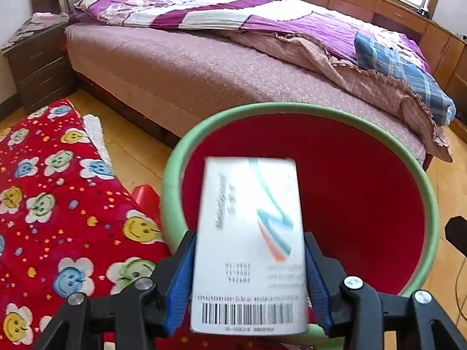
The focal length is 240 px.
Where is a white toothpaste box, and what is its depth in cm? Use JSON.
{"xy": [249, 250], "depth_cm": 10.0}
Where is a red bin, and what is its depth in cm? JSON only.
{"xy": [354, 190], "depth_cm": 29.2}
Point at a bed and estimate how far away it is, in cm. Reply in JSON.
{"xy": [216, 72], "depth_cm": 61.9}
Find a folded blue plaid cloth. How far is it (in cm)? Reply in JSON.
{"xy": [401, 68], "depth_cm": 50.0}
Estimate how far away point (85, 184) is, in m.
0.18
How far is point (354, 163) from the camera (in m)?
0.28
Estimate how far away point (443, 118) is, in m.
0.45
